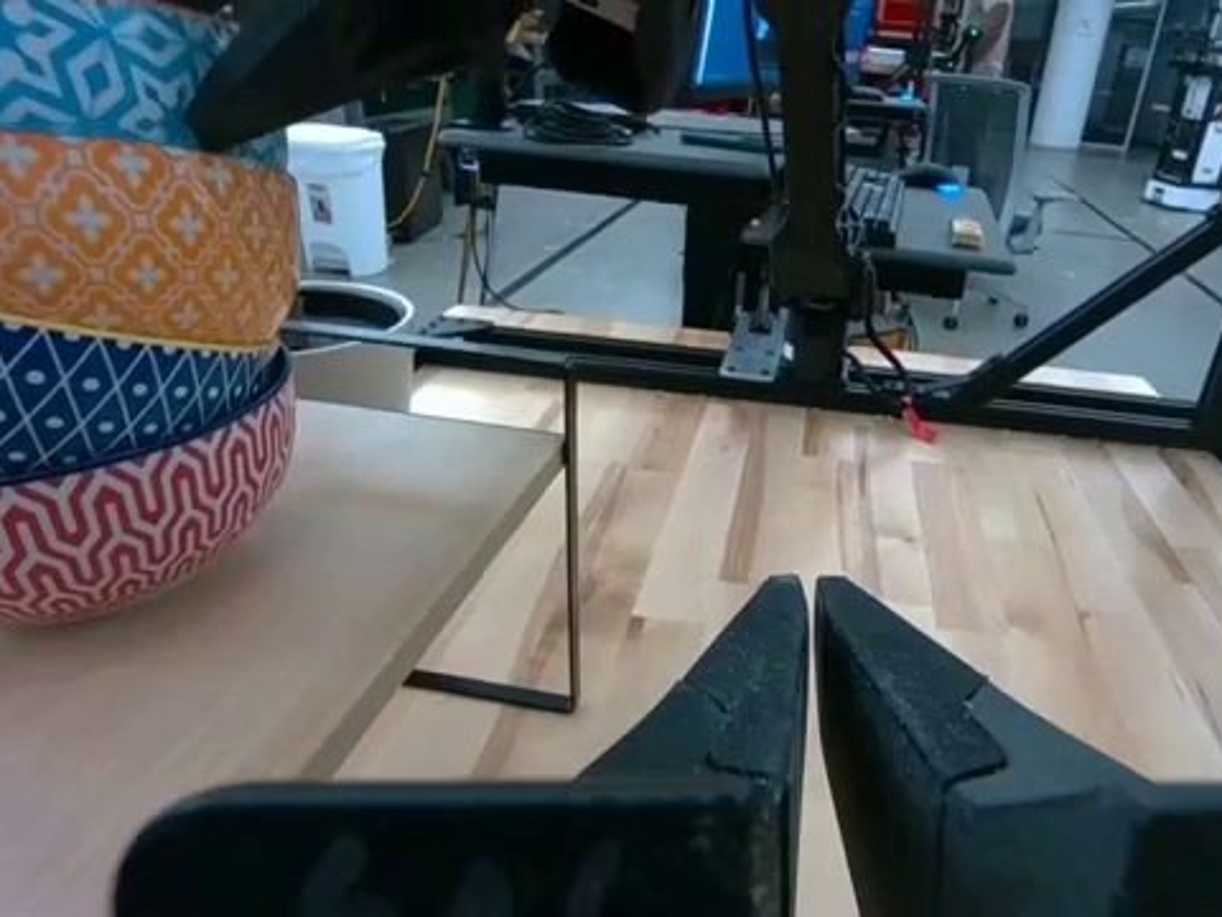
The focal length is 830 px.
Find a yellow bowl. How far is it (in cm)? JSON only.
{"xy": [85, 233], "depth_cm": 16.9}
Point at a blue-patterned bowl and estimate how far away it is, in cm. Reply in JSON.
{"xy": [42, 398], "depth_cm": 17.2}
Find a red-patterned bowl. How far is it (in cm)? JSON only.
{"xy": [42, 548], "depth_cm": 18.4}
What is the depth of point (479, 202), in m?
1.259
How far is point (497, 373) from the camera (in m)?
0.780
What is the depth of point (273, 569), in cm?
24.9
